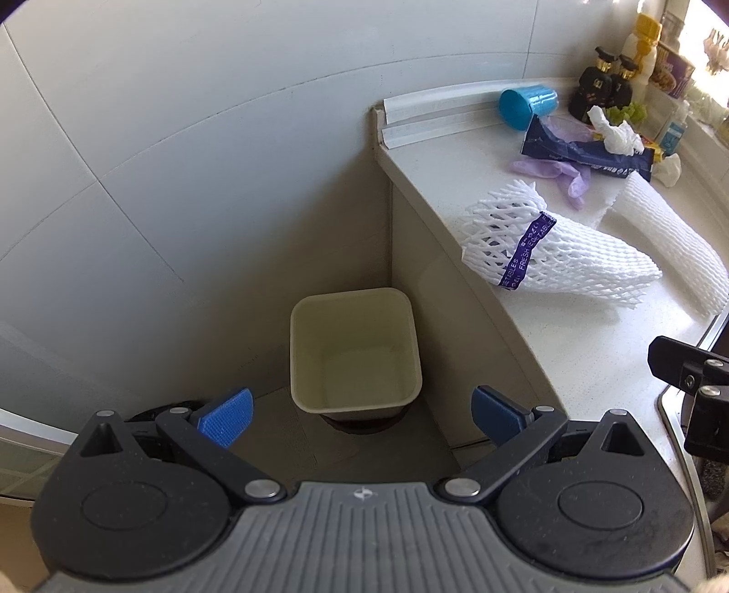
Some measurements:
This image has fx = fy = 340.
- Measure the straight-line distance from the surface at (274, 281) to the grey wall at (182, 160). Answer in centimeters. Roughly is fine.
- 27 cm.
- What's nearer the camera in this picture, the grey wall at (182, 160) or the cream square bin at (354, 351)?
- The grey wall.
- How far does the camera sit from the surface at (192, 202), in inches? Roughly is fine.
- 13 in.
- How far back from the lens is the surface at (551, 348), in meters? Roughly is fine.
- 0.26 m.
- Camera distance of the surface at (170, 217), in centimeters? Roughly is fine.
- 34 cm.
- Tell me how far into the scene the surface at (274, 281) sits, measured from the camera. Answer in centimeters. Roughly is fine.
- 54 cm.
